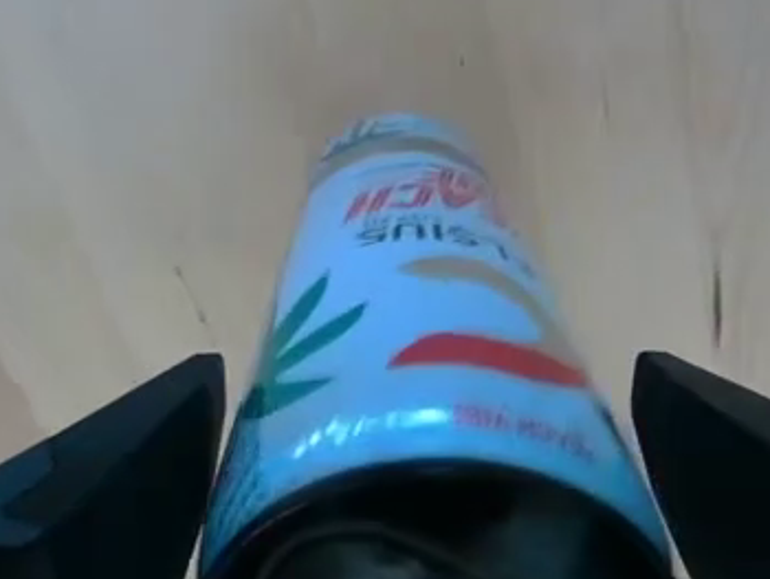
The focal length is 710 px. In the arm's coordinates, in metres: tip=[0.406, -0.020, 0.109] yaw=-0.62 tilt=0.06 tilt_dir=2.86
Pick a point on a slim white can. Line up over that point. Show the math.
Slim white can: at (427, 403)
Where the gripper would land: (419, 383)
Gap right in the picture ≈ -0.001 m
Gap up in the picture ≈ 0.017 m (measured in the arm's xy plane; from this camera angle, the point appears below the landing spot)
Picture right, in the arm's axes = (cos(yaw), sin(yaw)) = (cos(-0.62), sin(-0.62)) = (0.814, -0.581)
Picture up, in the arm's axes = (-sin(yaw), cos(yaw)) = (0.581, 0.814)
Move = gap right × picture right + gap up × picture up = -0.001 × (0.814, -0.581) + 0.017 × (0.581, 0.814) = (0.009, 0.014) m
Target = tip + move = (0.406, -0.020) + (0.009, 0.014) = (0.415, -0.006) m
Distance to move = √(0.009² + 0.014²) = 0.017 m
Lined up to begin with (within 0.02 m)? 0.017 < 0.02, so yes
